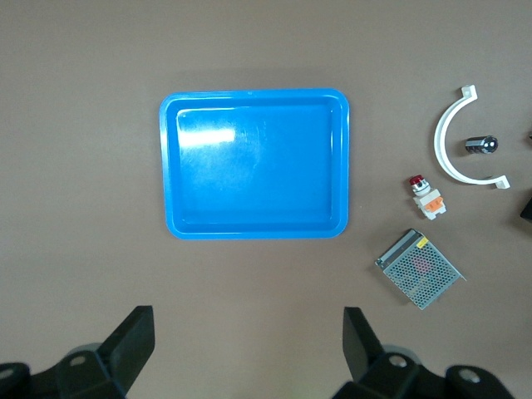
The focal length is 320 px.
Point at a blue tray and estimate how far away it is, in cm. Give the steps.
Pixel: (255, 161)
Edges: (162, 164), (348, 163)
Size in pixels = sqrt((348 - 162)^2 + (164 - 163)^2) = 186 px
True size ≈ 33.4 cm
Distance from the camera = focal length * true size / size in pixels = 320 * 33.4 / 186 = 57.5 cm
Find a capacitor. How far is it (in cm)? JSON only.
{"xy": [486, 145], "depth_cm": 53.9}
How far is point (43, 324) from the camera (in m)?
0.660
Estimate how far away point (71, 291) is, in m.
0.648
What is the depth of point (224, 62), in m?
0.579
